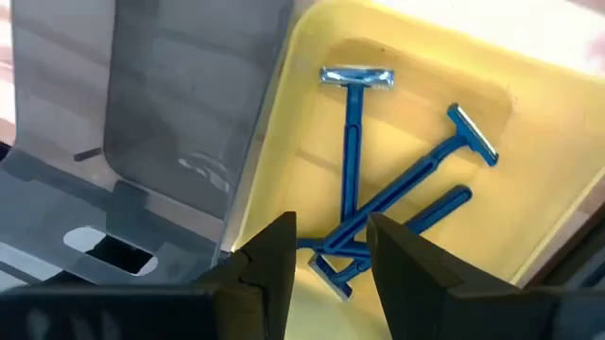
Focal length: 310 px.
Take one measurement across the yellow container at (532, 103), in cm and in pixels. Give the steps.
True size ≈ 19.3 cm
Edges: (271, 114), (583, 196)
Size in the image = √((583 − 271)² + (196 − 114)²) = 323 px
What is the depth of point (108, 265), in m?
0.179
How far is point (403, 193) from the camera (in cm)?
19.2
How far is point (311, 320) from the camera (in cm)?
21.9
